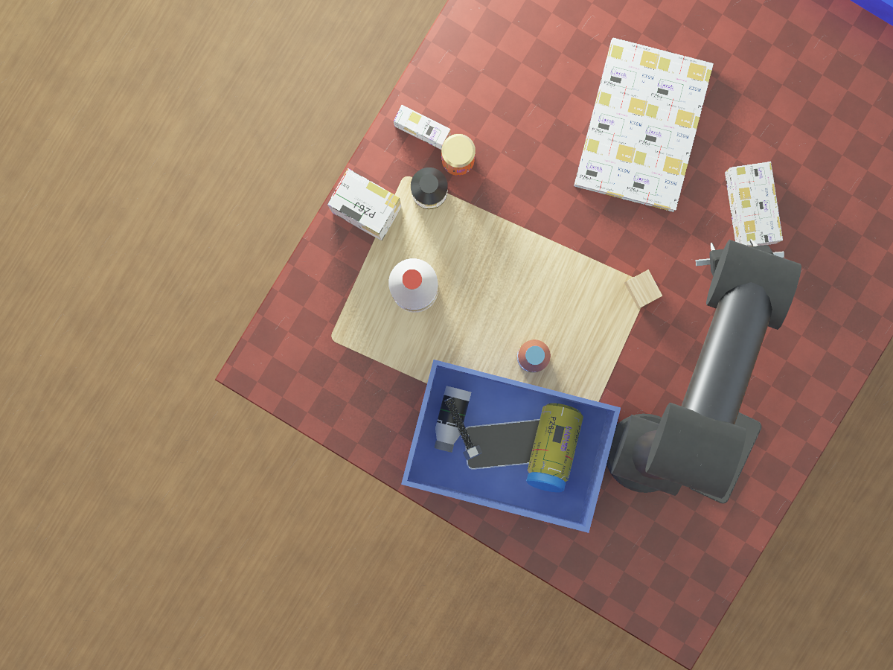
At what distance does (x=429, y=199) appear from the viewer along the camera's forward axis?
364.1 centimetres

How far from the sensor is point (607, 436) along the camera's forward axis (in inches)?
140.87

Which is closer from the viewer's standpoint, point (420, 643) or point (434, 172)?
point (434, 172)

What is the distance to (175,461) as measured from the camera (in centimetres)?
455.8

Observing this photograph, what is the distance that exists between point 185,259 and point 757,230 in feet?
4.465

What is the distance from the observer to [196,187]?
4575 millimetres

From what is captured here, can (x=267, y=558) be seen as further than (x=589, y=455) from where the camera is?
Yes

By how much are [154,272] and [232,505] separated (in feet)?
1.608

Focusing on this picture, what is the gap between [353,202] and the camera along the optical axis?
358.3 centimetres

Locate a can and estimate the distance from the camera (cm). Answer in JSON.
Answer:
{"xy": [458, 154], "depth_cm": 361.0}

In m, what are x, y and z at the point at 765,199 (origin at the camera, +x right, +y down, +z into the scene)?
(0.509, -0.217, 3.667)

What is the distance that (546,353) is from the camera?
3645 mm

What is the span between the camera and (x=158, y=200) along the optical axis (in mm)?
4574

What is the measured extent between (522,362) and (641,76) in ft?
1.658

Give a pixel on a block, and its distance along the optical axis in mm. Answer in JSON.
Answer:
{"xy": [643, 289], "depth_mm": 3690}

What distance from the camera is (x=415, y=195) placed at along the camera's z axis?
143.57 inches

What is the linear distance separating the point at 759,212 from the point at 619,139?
0.255m

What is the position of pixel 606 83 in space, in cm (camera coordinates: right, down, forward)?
(25.9, -40.7, 371.3)
